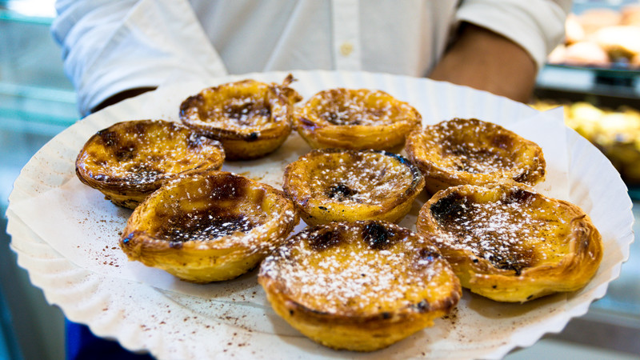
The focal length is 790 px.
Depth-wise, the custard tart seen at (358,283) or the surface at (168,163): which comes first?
the custard tart seen at (358,283)

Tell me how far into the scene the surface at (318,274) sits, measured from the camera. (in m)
0.321 meters

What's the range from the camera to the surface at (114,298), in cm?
32.3 centimeters

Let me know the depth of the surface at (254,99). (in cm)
44.5 centimeters

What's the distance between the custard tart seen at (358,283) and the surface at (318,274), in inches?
0.7 inches

